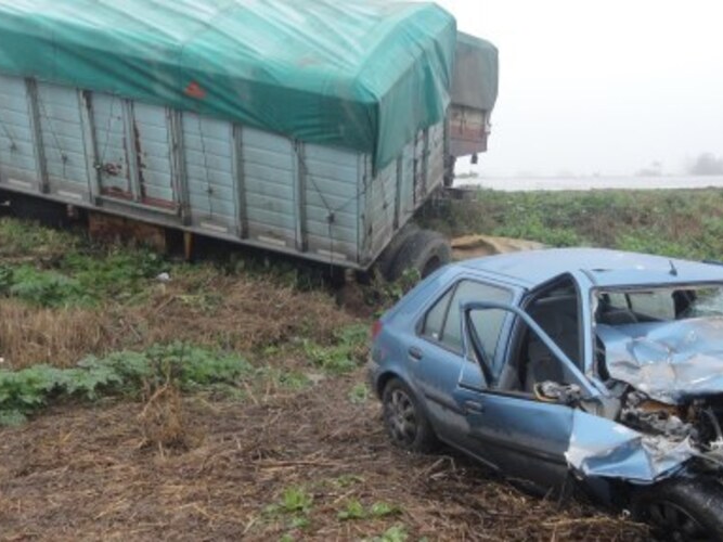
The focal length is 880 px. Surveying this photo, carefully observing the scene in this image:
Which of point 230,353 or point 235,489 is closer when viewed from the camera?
point 235,489

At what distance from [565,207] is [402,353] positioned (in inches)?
423

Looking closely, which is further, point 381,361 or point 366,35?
point 366,35

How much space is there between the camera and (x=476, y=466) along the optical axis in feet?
18.0

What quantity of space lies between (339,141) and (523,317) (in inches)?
202

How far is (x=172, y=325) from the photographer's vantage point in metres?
8.64

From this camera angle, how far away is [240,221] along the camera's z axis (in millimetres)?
10255

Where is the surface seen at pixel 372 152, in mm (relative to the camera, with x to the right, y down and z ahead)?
(113, -1236, 9202)

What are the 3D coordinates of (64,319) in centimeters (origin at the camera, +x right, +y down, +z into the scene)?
(-268, 43, 800)

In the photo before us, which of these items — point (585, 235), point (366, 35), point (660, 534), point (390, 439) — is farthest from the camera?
point (585, 235)

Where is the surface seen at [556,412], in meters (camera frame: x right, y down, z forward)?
(0.98, 0.71, 4.41)

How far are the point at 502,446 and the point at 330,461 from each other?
125cm

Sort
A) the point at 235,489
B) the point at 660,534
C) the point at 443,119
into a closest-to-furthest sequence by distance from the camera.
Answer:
the point at 660,534, the point at 235,489, the point at 443,119

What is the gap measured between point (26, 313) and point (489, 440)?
515cm

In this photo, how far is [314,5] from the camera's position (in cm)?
1054

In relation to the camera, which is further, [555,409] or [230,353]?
[230,353]

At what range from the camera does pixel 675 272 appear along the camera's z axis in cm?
514

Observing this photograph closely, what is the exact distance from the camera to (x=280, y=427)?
6380 millimetres

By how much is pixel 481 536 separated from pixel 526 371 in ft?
3.49

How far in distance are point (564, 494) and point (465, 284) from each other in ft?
5.13

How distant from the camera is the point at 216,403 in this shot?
274 inches

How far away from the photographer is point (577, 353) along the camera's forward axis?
16.0ft

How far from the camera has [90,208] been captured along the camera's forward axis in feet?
37.1
